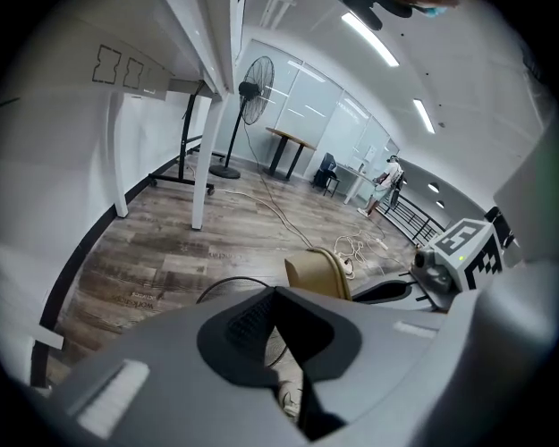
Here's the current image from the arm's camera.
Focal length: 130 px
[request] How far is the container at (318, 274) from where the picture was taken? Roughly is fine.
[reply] 6 inches.
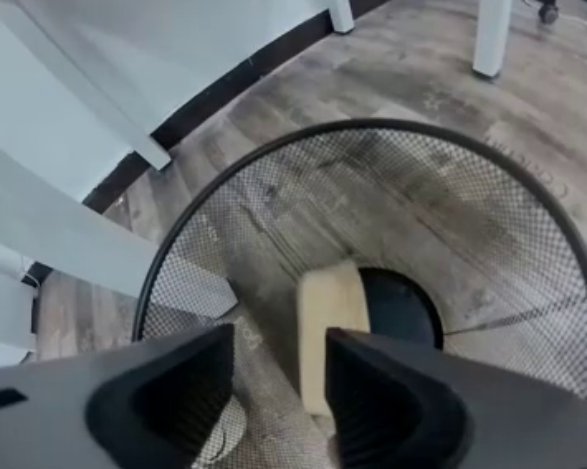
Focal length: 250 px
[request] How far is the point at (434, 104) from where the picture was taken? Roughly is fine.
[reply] 18 inches.
